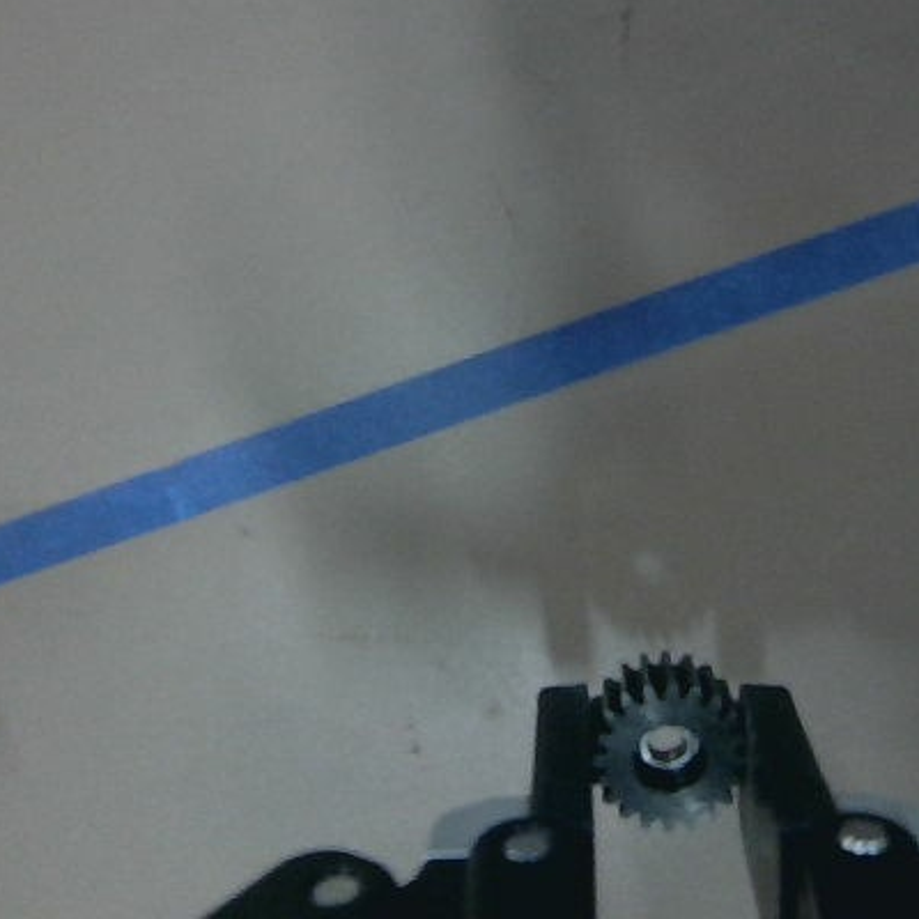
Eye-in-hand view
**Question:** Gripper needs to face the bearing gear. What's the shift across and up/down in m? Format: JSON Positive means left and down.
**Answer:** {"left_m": 0.000, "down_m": -0.004}

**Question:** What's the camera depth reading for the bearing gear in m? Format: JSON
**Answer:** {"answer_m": 0.154}

